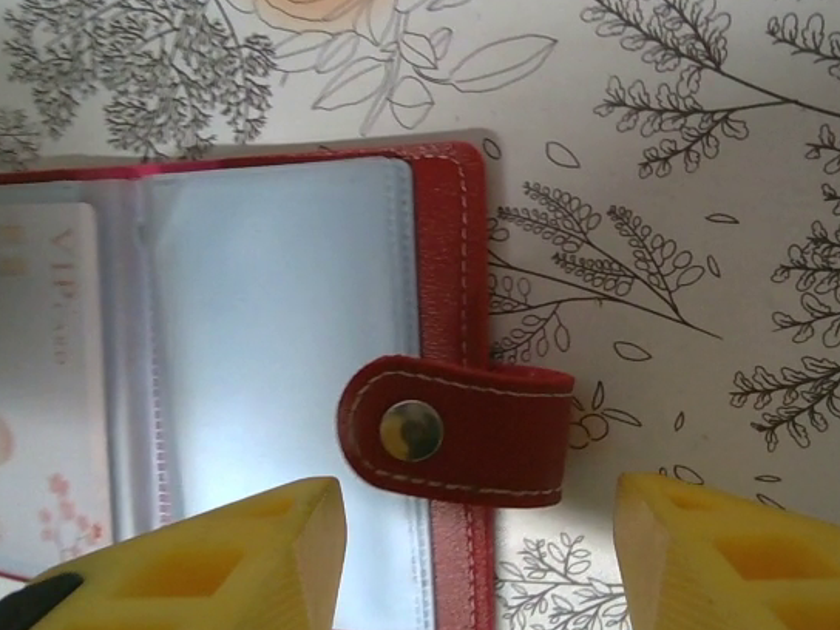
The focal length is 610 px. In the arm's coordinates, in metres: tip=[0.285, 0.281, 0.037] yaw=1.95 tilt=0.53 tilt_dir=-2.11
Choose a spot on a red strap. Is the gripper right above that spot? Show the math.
Red strap: pixel (504, 416)
Going straight down, the gripper lands at: (480, 502)
Offset right in the picture: about 0.004 m
Offset up in the picture: about 0.012 m
Picture right, in the arm's axes = (cos(yaw), sin(yaw)) = (cos(1.95), sin(1.95)) = (-0.370, 0.929)
Picture up, in the arm's axes = (-sin(yaw), cos(yaw)) = (-0.929, -0.370)
Move = offset right * picture right + offset up * picture up = 0.004 * (-0.370, 0.929) + 0.012 * (-0.929, -0.370) = (-0.013, -0.001) m
New position = tip + move = (0.285, 0.281) + (-0.013, -0.001) = (0.272, 0.280) m
Length of the move = sqrt((-0.013)^2 + (-0.001)^2) = 0.013 m
Lined up (within 0.02 m)? 0.013 < 0.02, so yes
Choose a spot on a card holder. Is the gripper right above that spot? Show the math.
Card holder: pixel (291, 295)
Going straight down, the gripper lands at: (480, 502)
Offset right in the picture: about -0.044 m
Offset up in the picture: about 0.030 m
Picture right, in the arm's axes = (cos(yaw), sin(yaw)) = (cos(1.95), sin(1.95)) = (-0.370, 0.929)
Picture up, in the arm's axes = (-sin(yaw), cos(yaw)) = (-0.929, -0.370)
Move = offset right * picture right + offset up * picture up = -0.044 * (-0.370, 0.929) + 0.030 * (-0.929, -0.370) = (-0.012, -0.052) m
New position = tip + move = (0.285, 0.281) + (-0.012, -0.052) = (0.273, 0.229) m
Length of the move = sqrt((-0.012)^2 + (-0.052)^2) = 0.053 m
Lined up (within 0.02 m)? 0.053 >= 0.02, so no
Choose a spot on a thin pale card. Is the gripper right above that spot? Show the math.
Thin pale card: pixel (40, 426)
Going straight down, the gripper lands at: (480, 502)
Offset right in the picture: about -0.121 m
Offset up in the picture: about -0.002 m
Picture right, in the arm's axes = (cos(yaw), sin(yaw)) = (cos(1.95), sin(1.95)) = (-0.370, 0.929)
Picture up, in the arm's axes = (-sin(yaw), cos(yaw)) = (-0.929, -0.370)
Move = offset right * picture right + offset up * picture up = -0.121 * (-0.370, 0.929) + (-0.002) * (-0.929, -0.370) = (0.047, -0.112) m
New position = tip + move = (0.285, 0.281) + (0.047, -0.112) = (0.332, 0.169) m
Length of the move = sqrt(0.047^2 + (-0.112)^2) = 0.121 m
Lined up (within 0.02 m)? 0.121 >= 0.02, so no
